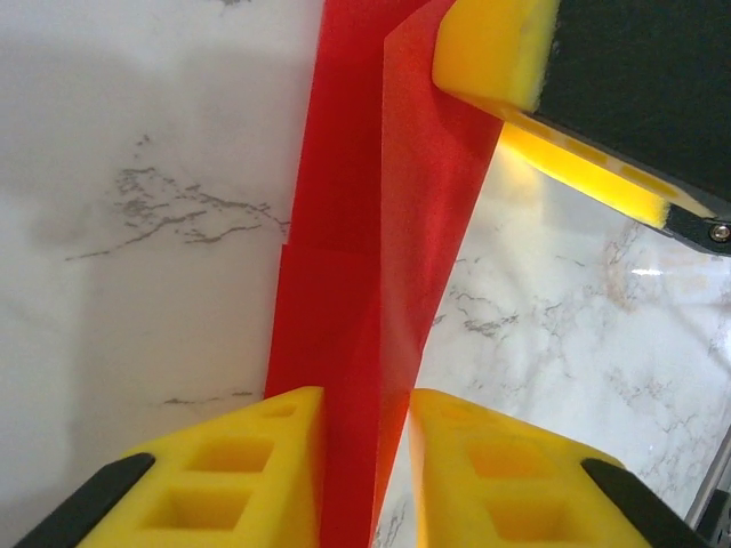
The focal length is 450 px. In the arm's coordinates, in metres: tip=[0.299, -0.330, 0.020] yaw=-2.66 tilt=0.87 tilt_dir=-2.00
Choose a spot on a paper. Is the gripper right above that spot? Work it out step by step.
Paper: pixel (354, 228)
Going straight down, the gripper lands at: (359, 408)
Offset right in the image: about -0.001 m
Offset up in the image: about 0.039 m
Image right, in the arm's axes = (cos(yaw), sin(yaw)) = (cos(-2.66), sin(-2.66)) = (-0.886, -0.463)
Image up, in the arm's axes = (-sin(yaw), cos(yaw)) = (0.463, -0.886)
Move = offset right * image right + offset up * image up = -0.001 * (-0.886, -0.463) + 0.039 * (0.463, -0.886) = (0.019, -0.034) m
New position = tip + move = (0.299, -0.330) + (0.019, -0.034) = (0.318, -0.364) m
Length of the move = sqrt(0.019^2 + (-0.034)^2) = 0.039 m
Lined up (within 0.02 m)? 0.039 >= 0.02, so no
